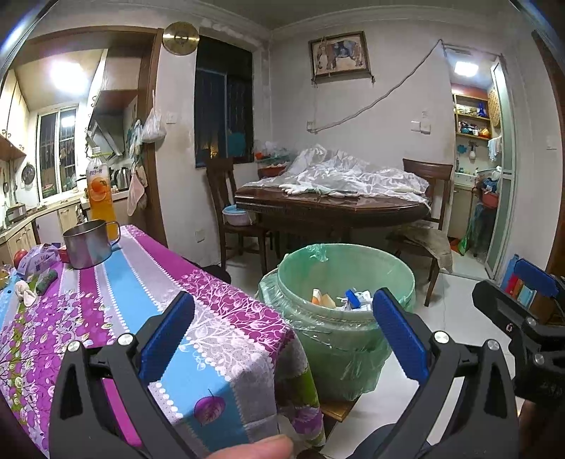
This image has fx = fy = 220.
### the spot at pixel column 455, row 192 further from lens than the spot at pixel column 379, row 113
(a) Yes (b) No
a

### Checking: how far is the spot at pixel column 318, row 72 from my camera right now?
(a) 97 cm (b) 168 cm (c) 292 cm
b

### How much distance separates the camera from the spot at pixel column 133, row 84?
(a) 114 cm (b) 73 cm (c) 177 cm
a

### The spot at pixel column 354, row 105 is how far from the camera?
(a) 241 cm (b) 165 cm
b

### what depth is the spot at pixel column 277, row 164 at
(a) 102 cm (b) 25 cm (c) 50 cm (d) 207 cm
d

### How far from the camera would you say the spot at pixel column 159, row 272 is?
(a) 15 cm (b) 37 cm (c) 23 cm
b

